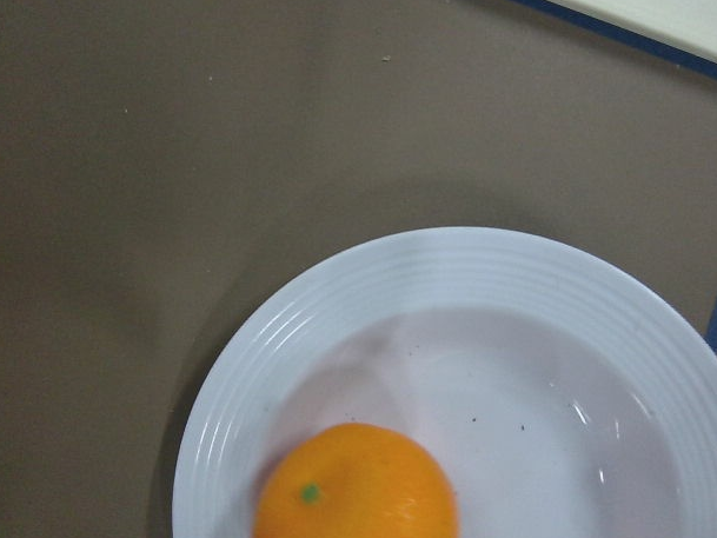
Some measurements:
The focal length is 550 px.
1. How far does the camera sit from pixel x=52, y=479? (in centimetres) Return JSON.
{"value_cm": 23.2}
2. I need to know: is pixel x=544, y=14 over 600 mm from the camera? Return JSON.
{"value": false}
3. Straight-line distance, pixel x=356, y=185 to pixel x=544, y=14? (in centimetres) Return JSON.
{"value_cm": 11.4}
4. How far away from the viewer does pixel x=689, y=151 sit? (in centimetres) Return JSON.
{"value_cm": 25.7}
